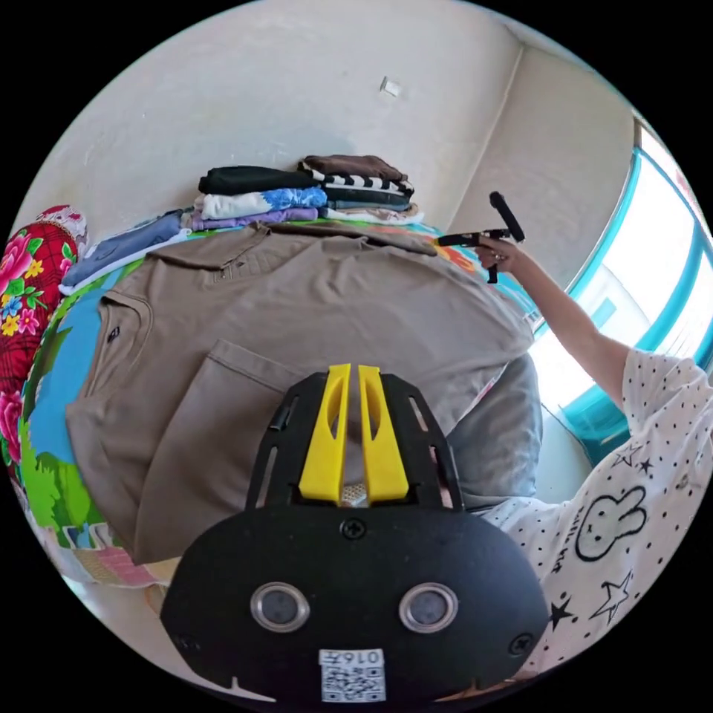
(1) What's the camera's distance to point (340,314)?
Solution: It's about 336 millimeters away.
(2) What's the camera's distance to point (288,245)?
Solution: It's about 480 millimeters away.
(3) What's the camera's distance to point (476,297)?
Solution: It's about 498 millimeters away.
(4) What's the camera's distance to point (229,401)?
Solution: It's about 204 millimeters away.
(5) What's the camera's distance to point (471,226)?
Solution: It's about 1706 millimeters away.
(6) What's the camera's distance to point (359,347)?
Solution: It's about 298 millimeters away.
